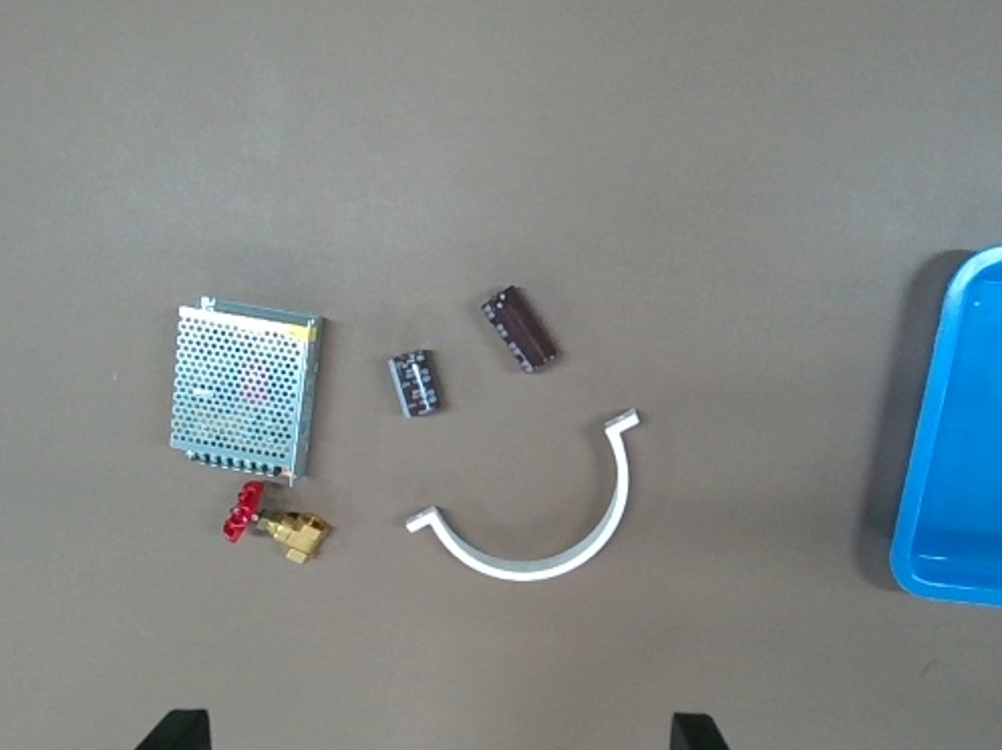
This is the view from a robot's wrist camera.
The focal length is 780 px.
The real-world width of the perforated metal box at (244,356) is close to 0.104 meters.
